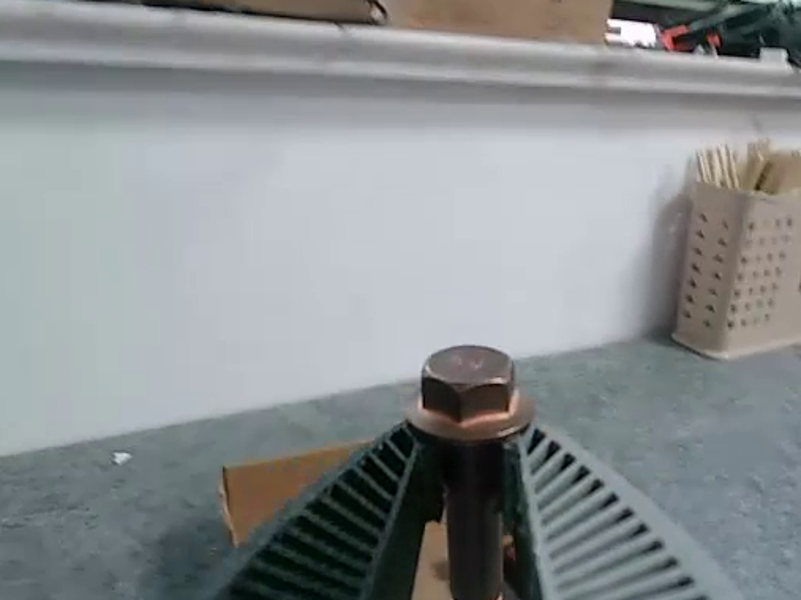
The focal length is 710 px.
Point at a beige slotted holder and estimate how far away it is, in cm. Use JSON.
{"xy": [757, 248], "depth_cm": 67.5}
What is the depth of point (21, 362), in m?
0.440
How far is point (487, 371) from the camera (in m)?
0.121
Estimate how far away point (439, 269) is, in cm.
57.8
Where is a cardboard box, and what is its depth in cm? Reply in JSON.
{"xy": [259, 487], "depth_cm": 37.7}
